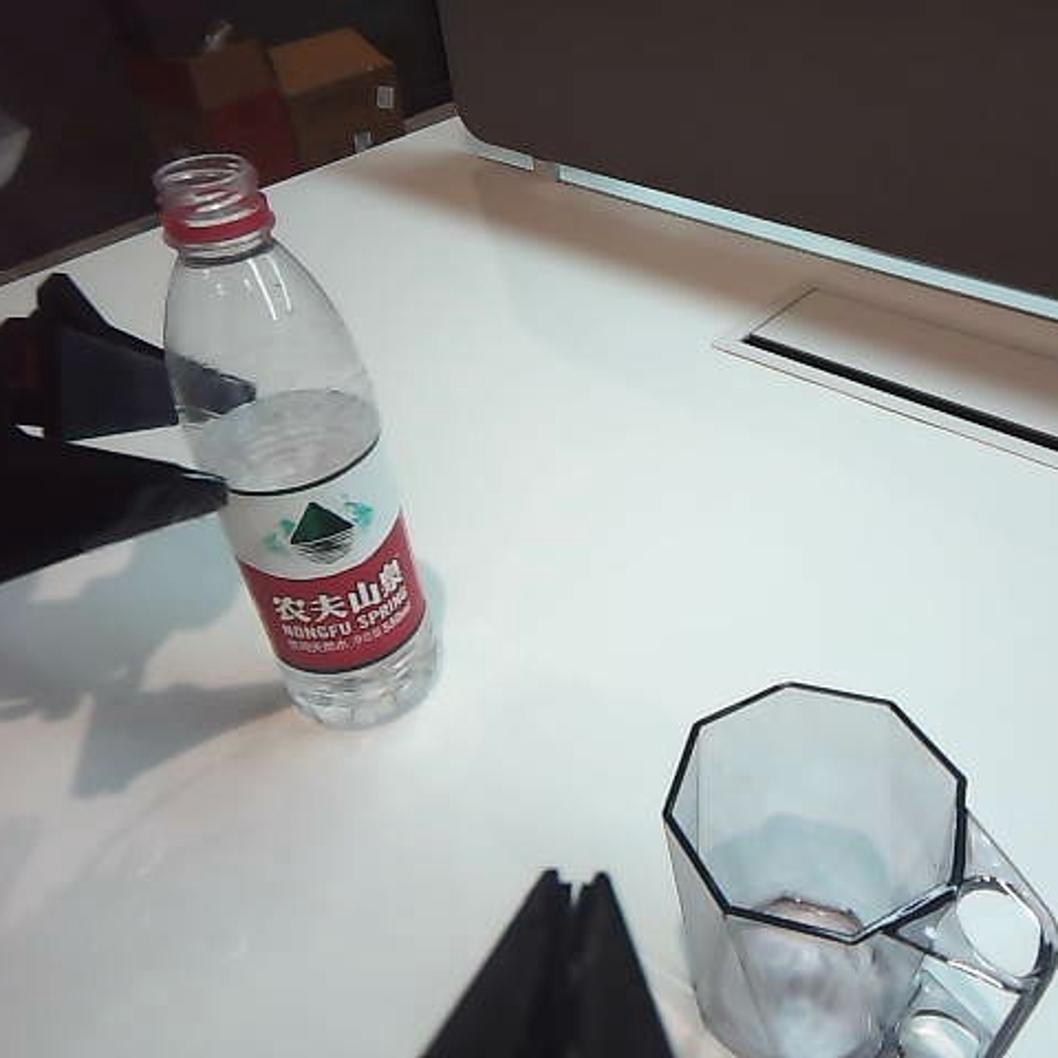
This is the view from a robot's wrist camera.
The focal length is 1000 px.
the bottle - width: 2.2 inches
est. length of the bottle: 8.9 inches
